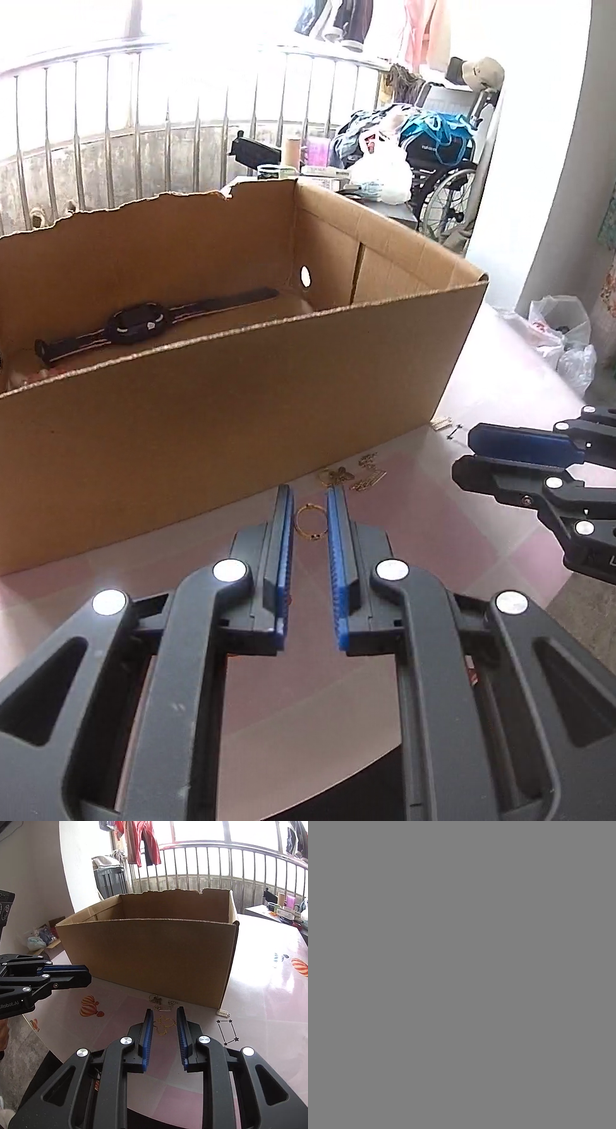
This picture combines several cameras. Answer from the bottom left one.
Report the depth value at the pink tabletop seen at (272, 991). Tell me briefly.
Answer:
It's roughly 0.154 m from the lens.
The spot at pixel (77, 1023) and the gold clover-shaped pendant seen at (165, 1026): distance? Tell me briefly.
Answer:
approx 0.114 m
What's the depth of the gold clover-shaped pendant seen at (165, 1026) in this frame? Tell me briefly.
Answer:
Close to 0.149 m.
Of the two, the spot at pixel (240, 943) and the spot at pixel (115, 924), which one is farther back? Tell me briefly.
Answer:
The spot at pixel (240, 943) is more distant.
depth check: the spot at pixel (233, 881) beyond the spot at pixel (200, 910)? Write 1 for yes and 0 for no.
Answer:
1
